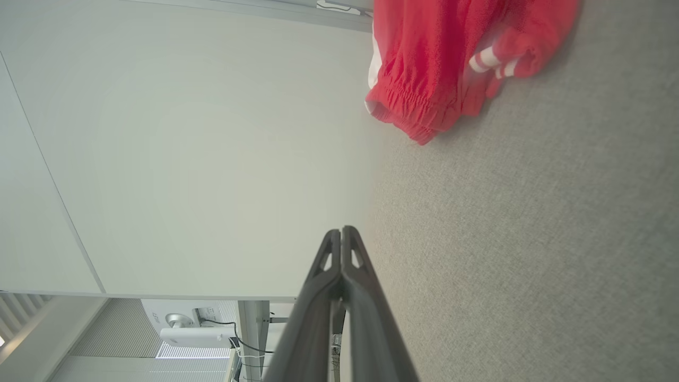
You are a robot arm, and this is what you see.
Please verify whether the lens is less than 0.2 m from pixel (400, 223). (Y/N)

N

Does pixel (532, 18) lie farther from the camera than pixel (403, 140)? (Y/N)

N

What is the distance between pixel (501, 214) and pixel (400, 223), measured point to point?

about 0.15 m

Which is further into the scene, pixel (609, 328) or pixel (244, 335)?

pixel (244, 335)

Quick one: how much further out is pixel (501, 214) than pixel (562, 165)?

about 0.04 m

